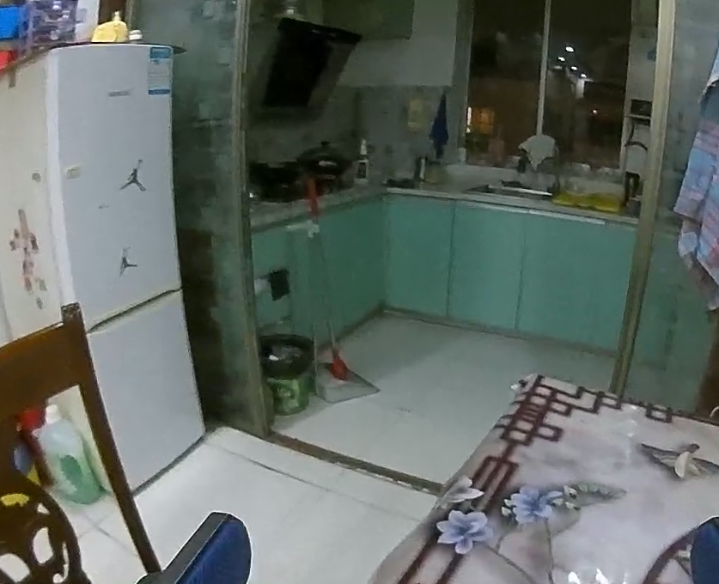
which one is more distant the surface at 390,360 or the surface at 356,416 The surface at 390,360
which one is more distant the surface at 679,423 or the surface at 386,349 The surface at 386,349
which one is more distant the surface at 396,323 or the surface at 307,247 The surface at 396,323
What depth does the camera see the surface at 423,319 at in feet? Around 10.2 ft
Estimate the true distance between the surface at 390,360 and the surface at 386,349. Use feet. Around 0.4 ft
